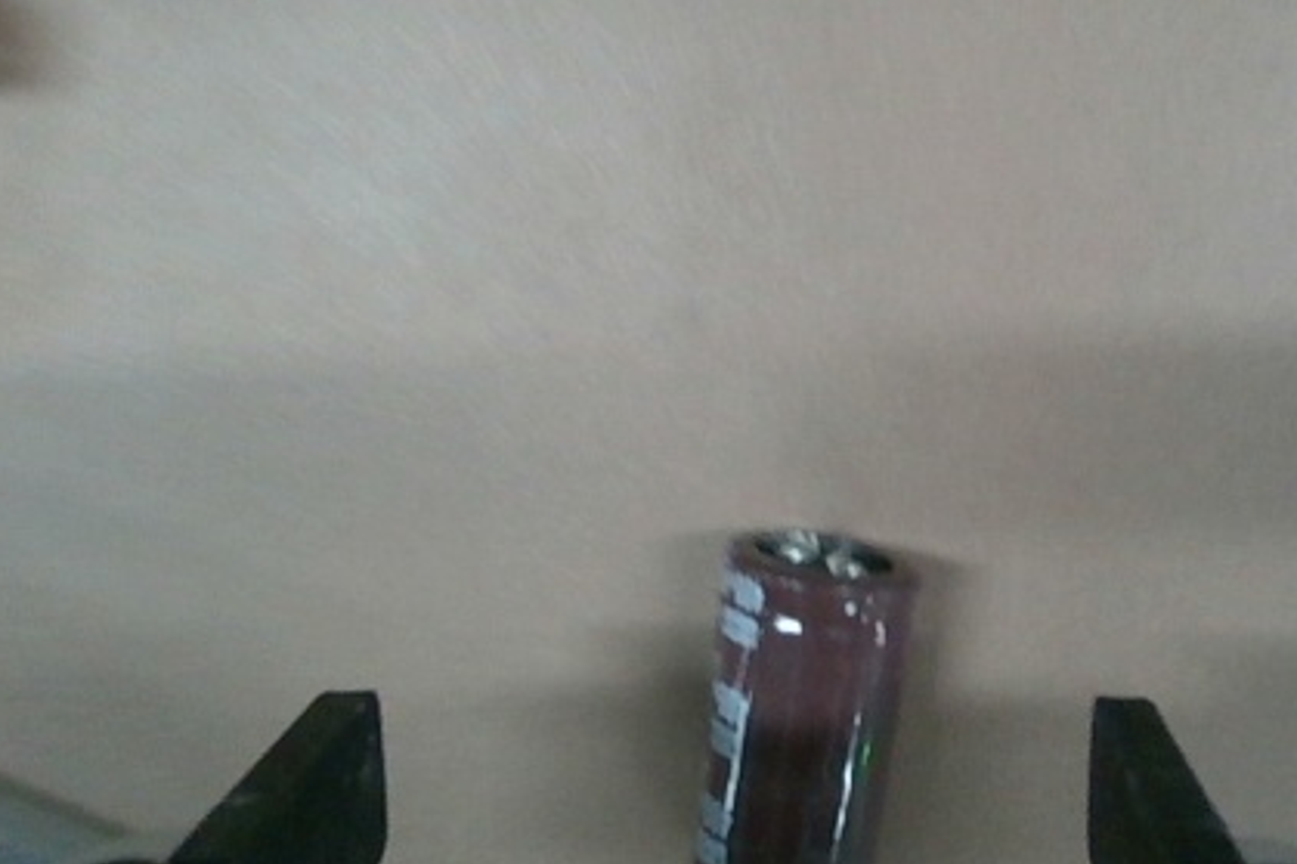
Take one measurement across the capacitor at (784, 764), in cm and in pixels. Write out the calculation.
Physical size ≈ 2.7 cm
Edges: (707, 754), (885, 777)
Size in pixels = √((885 − 707)² + (777 − 754)²) = 179 px
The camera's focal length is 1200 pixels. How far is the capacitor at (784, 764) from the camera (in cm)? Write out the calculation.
Depth = focal length × physical size ÷ size in pixels = 1200 × 2.7 ÷ 179 = 18.1 cm
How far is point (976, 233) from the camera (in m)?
0.19
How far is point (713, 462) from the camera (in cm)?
19.9
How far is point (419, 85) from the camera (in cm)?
20.2
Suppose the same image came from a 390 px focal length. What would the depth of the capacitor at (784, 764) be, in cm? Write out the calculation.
Depth = focal length × physical size ÷ size in pixels = 390 × 2.7 ÷ 179 = 5.9 cm
